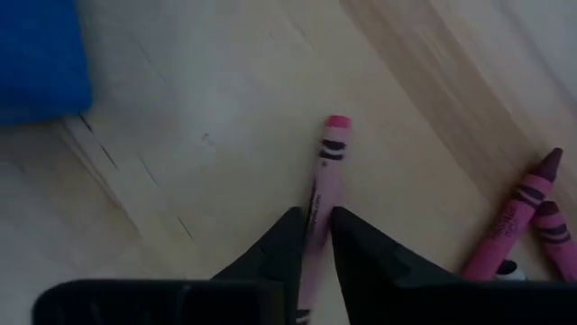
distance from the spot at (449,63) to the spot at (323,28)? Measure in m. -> About 0.049 m.
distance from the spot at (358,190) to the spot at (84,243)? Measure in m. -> About 0.102 m.
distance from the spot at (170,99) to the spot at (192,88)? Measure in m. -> About 0.009 m.
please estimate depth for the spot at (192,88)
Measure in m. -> About 0.105 m.
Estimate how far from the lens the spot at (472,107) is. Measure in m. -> About 0.111 m.
